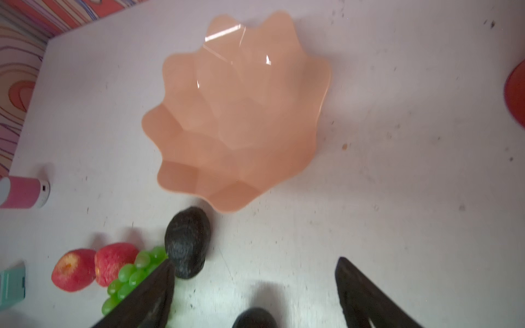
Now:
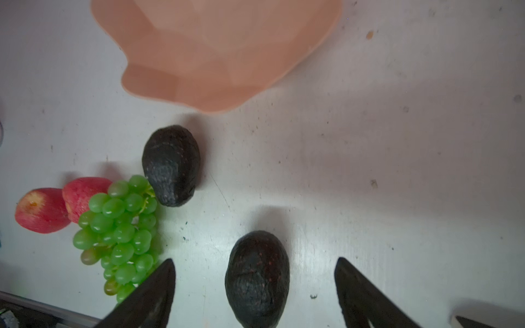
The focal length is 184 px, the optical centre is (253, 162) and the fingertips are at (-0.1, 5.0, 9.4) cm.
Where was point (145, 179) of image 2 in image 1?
[164, 250]
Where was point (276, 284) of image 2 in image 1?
out of view
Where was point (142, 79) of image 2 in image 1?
[171, 174]
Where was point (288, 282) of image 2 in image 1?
out of view
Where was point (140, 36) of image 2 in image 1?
[172, 137]
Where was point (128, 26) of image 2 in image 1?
[165, 132]
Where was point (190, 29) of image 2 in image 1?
[210, 130]
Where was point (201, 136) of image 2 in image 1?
[212, 215]
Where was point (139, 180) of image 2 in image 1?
[159, 251]
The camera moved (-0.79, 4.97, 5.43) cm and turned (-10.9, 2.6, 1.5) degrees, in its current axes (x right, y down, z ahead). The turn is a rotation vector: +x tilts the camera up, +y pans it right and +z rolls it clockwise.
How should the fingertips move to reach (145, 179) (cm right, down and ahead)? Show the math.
Same point in image 1: (164, 250)
Lens distortion: small, but non-square pixels can throw off triangulation
Depth ≈ 21.8 cm
Right of the camera ≈ -12.7 cm
Down from the camera ≈ 1.8 cm
From the fingertips = (right, down, depth) − fingertips = (-12.7, 1.8, 21.8) − (-0.1, 5.0, 9.4) = (-12.6, -3.2, 12.4) cm
Between the fingers? no
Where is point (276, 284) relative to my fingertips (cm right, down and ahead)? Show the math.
Same point in image 1: out of view, so can't triangulate
Depth ≈ 14.8 cm
Right of the camera ≈ 1.9 cm
Down from the camera ≈ 9.2 cm
From the fingertips = (right, down, depth) − fingertips = (1.9, 9.2, 14.8) − (-0.1, 5.0, 9.4) = (2.0, 4.2, 5.4) cm
Between the fingers? no
